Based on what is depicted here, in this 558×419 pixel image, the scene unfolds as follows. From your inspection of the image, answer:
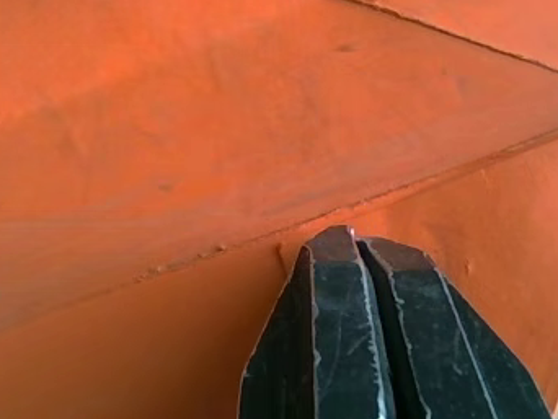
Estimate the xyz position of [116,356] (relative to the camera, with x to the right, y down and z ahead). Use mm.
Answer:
(-25, 23, 103)

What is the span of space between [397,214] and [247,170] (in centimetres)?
2.8

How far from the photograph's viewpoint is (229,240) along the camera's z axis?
0.110m

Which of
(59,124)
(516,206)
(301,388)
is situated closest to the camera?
(301,388)

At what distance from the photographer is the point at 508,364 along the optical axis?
6.7 centimetres

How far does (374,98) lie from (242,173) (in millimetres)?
29

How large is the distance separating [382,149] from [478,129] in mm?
17

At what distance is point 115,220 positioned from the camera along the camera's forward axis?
115 millimetres

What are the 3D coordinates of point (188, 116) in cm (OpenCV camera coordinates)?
(-1.7, -1.8, 12.3)

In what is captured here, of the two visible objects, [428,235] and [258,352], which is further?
[428,235]

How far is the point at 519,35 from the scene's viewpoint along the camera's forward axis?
4.66 inches

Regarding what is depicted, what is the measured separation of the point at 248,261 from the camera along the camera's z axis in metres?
0.108

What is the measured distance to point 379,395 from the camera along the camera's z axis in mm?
61

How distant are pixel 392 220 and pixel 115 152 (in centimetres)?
5.4

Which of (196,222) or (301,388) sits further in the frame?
(196,222)

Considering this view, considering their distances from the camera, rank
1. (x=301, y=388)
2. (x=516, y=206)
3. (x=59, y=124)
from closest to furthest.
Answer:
1. (x=301, y=388)
2. (x=516, y=206)
3. (x=59, y=124)

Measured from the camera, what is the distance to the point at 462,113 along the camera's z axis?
0.372 ft

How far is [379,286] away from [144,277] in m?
0.047

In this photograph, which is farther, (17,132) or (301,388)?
(17,132)

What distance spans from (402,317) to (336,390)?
0.012 meters

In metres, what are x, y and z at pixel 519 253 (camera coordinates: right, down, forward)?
(0.039, 0.007, 0.101)

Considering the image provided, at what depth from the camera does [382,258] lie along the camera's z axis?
0.084m

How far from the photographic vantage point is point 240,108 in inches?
4.81
